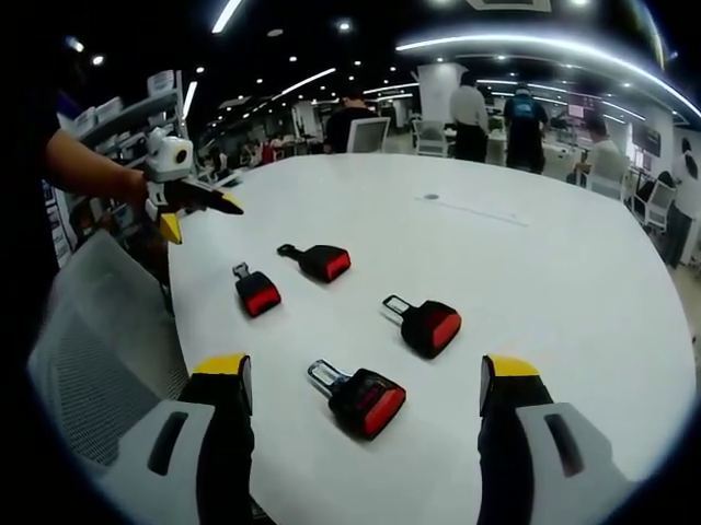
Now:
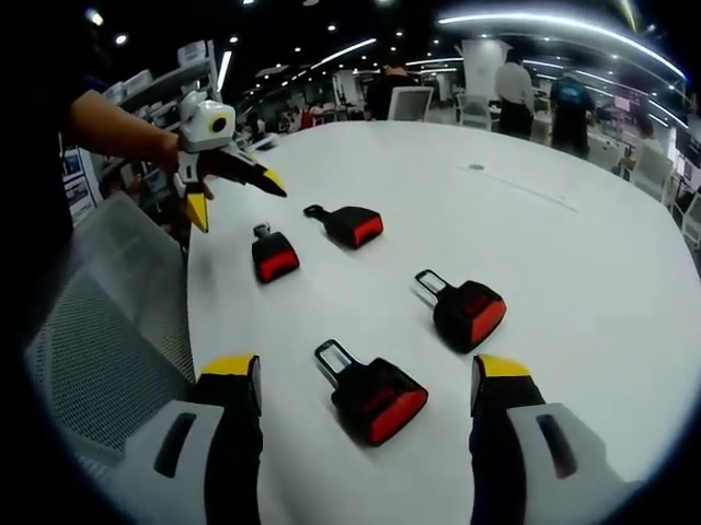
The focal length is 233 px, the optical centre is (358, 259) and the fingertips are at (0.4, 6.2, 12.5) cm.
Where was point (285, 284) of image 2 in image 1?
[270, 318]
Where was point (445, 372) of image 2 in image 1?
[416, 374]
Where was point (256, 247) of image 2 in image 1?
[240, 286]
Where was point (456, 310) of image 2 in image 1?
[419, 325]
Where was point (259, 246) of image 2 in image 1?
[241, 285]
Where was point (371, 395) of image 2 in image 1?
[360, 397]
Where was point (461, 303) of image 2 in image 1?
[423, 319]
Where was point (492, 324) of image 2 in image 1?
[451, 333]
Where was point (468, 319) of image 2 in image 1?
[429, 331]
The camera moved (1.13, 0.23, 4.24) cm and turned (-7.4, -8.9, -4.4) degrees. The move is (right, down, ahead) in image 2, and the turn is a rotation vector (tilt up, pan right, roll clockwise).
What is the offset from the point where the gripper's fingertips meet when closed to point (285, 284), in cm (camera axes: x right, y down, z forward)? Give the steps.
In image 1: (270, 318)
Lens distortion: too large to triangulate
Depth ≈ 25.4 cm
Right of the camera ≈ -8.3 cm
Down from the camera ≈ 2.9 cm
From the fingertips = (right, down, depth) − fingertips = (-8.3, 2.9, 25.4) − (0.4, 6.2, 12.5) = (-8.7, -3.3, 12.9) cm
Between the fingers? no
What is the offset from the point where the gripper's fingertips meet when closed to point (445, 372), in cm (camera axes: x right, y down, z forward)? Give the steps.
In image 1: (416, 374)
Lens distortion: too large to triangulate
Depth ≈ 15.0 cm
Right of the camera ≈ 6.5 cm
Down from the camera ≈ 8.4 cm
From the fingertips = (right, down, depth) − fingertips = (6.5, 8.4, 15.0) − (0.4, 6.2, 12.5) = (6.1, 2.2, 2.5) cm
Between the fingers? no
